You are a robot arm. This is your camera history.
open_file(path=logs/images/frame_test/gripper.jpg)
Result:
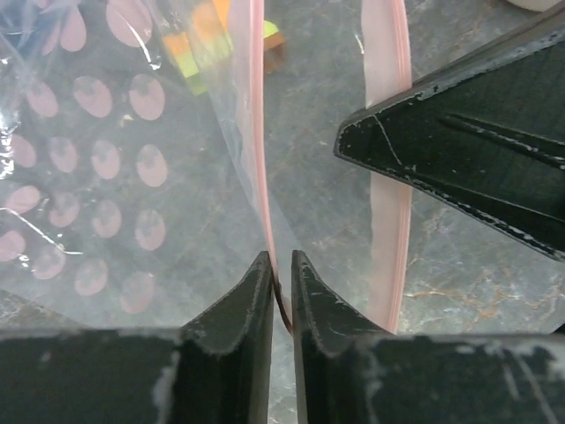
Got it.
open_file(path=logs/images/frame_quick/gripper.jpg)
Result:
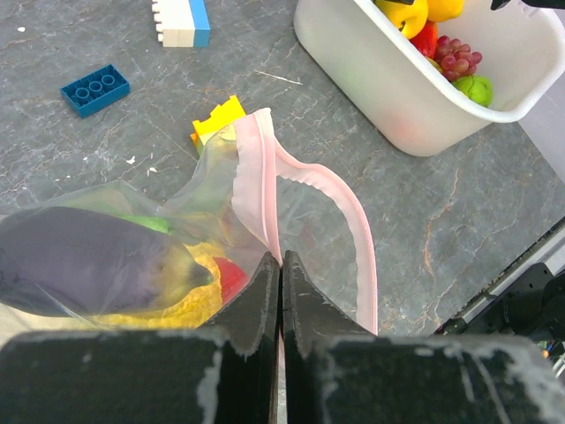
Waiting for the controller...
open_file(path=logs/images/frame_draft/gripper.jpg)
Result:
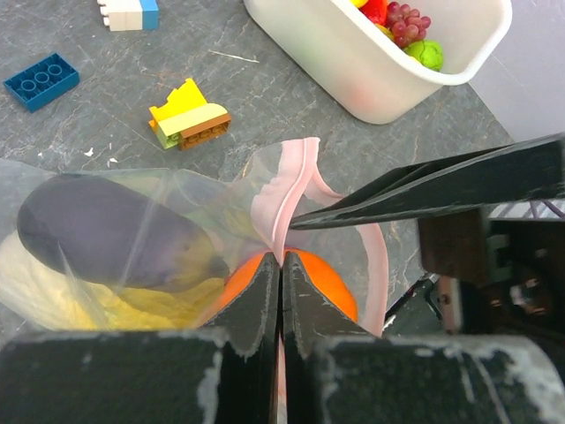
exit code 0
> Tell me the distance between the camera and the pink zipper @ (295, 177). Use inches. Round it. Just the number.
6
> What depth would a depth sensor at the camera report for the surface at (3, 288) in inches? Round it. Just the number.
14
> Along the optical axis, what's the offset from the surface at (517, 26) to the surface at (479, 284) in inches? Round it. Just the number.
-17
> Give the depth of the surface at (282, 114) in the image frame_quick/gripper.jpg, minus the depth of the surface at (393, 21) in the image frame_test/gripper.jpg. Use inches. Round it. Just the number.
15
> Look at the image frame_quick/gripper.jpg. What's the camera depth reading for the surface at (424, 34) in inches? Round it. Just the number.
23
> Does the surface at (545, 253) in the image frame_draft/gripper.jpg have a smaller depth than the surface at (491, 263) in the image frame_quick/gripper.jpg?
yes
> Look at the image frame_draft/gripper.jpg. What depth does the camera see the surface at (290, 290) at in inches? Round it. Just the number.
4
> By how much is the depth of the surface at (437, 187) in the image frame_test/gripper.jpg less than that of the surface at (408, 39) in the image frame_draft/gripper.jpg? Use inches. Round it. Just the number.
17
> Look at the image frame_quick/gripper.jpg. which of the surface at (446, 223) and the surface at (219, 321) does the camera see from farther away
surface at (446, 223)
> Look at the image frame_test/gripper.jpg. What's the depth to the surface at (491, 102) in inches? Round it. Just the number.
4
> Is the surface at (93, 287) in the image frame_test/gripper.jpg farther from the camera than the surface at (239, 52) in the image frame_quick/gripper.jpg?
no
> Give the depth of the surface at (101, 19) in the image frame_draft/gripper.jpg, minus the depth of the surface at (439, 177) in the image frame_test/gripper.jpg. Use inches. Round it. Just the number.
14
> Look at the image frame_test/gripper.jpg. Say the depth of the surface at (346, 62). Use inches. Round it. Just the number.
13
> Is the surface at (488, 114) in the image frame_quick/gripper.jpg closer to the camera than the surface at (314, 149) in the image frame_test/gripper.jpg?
no
